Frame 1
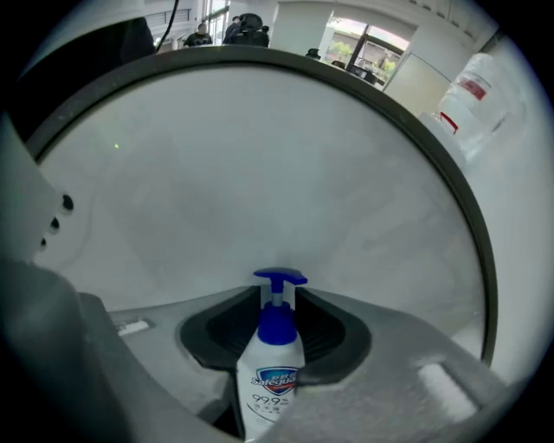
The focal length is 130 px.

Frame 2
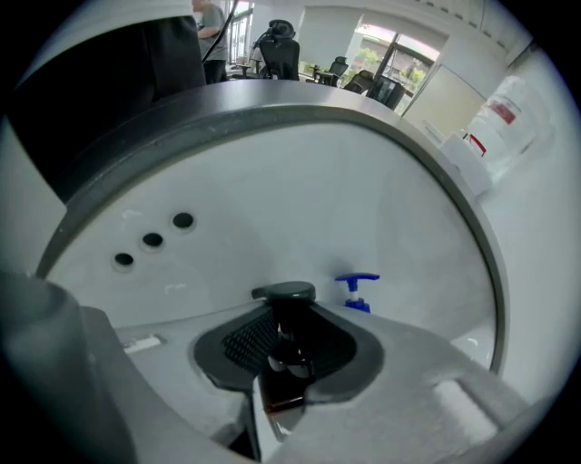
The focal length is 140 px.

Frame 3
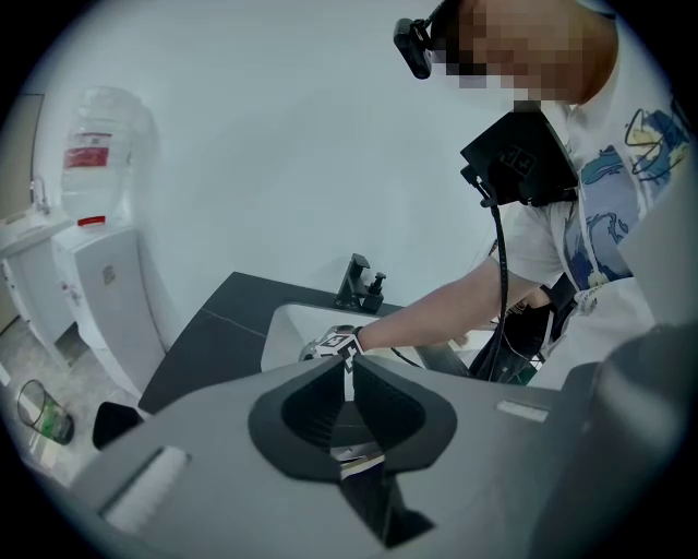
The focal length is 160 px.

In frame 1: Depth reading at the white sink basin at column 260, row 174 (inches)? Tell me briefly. The depth is 3.0 inches.
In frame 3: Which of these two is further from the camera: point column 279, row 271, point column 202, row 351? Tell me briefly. I'd go with point column 279, row 271.
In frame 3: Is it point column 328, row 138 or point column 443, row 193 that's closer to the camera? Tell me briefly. The closer one is point column 328, row 138.
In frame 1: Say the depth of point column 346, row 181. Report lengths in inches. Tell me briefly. Its depth is about 3.1 inches.
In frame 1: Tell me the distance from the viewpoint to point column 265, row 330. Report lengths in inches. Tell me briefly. Roughly 3.4 inches from the viewpoint.
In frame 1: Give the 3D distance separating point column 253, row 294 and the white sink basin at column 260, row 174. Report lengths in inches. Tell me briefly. Approximately 3.3 inches.
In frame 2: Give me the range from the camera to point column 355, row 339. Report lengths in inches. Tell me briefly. Roughly 2.1 inches.
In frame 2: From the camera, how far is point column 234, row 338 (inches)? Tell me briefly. 2.3 inches, roughly.
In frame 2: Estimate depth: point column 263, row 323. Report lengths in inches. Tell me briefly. Somewhere near 3.1 inches.
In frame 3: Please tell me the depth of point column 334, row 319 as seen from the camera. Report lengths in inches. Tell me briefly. 21.1 inches, roughly.
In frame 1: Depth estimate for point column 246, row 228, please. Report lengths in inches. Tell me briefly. Estimated at 3.2 inches.
